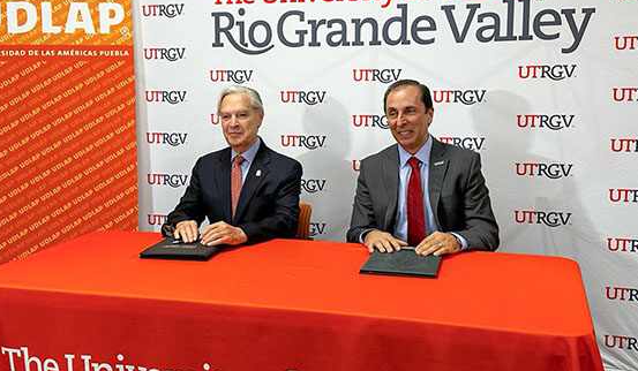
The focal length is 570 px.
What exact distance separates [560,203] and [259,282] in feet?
6.84

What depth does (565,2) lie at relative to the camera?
119 inches

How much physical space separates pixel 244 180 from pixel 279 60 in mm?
950

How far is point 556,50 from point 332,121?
4.27ft

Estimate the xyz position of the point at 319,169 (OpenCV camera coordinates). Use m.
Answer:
(0.00, -0.10, 3.53)

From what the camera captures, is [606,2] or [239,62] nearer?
[606,2]

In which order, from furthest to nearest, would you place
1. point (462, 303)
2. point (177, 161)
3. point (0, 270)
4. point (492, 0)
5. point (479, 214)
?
1. point (177, 161)
2. point (492, 0)
3. point (479, 214)
4. point (0, 270)
5. point (462, 303)

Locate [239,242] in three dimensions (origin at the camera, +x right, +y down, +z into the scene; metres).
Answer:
(-0.32, 0.23, 2.30)

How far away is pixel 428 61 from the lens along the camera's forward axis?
128 inches

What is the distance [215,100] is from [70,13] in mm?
1015

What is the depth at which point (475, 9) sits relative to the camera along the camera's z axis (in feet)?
10.3

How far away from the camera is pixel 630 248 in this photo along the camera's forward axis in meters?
3.12

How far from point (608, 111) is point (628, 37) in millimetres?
386

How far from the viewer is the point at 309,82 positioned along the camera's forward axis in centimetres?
345

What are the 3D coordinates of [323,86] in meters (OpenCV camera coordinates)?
(0.03, -0.59, 3.43)

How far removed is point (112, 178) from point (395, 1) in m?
2.06

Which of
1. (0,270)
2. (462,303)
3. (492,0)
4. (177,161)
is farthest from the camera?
(177,161)

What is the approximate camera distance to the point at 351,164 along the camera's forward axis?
11.4 feet

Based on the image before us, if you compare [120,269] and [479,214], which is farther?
[479,214]

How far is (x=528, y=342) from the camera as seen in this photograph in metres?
1.40

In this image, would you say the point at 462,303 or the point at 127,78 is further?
the point at 127,78

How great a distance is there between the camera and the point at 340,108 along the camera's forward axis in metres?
3.42

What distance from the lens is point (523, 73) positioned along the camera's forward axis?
10.3 ft
